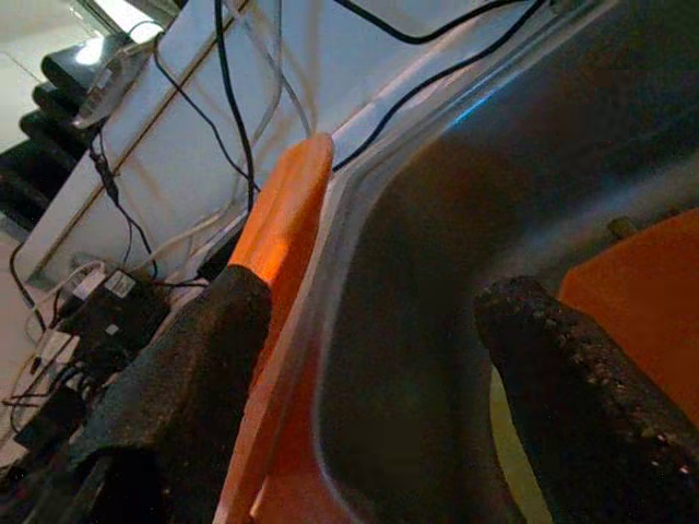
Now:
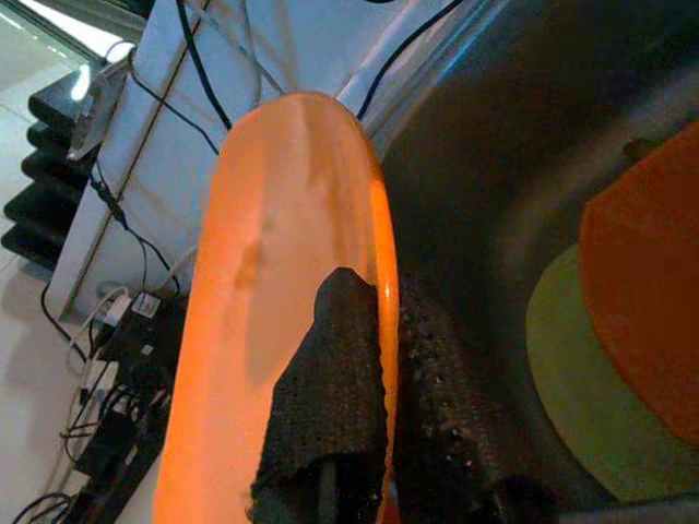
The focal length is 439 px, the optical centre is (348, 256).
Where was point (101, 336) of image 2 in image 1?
[66, 307]
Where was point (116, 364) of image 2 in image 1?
[77, 338]
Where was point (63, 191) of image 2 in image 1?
[58, 155]
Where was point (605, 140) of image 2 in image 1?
[594, 212]
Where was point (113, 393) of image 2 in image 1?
[68, 368]
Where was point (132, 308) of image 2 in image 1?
[105, 285]
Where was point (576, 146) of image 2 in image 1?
[566, 213]
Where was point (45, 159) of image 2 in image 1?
[46, 120]
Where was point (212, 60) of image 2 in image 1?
[236, 61]
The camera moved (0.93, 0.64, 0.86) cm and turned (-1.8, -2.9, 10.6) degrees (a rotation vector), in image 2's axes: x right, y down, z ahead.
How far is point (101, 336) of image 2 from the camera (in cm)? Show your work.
Same point in image 1: (66, 307)
Lens distortion: small
Without the rotation = (66, 307) rotated by (1.8, 2.9, -10.6) degrees = (110, 339)
Parallax in x = 110 − 101 = 9 px, too small to triangulate
Estimated depth ≈ 70.6 cm
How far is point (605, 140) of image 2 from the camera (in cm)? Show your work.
Same point in image 1: (594, 212)
Lens distortion: small
Without the rotation = (594, 212) rotated by (1.8, 2.9, -10.6) degrees = (611, 148)
Parallax in y = 148 − 140 = 8 px, too small to triangulate
Estimated depth ≈ 39.2 cm
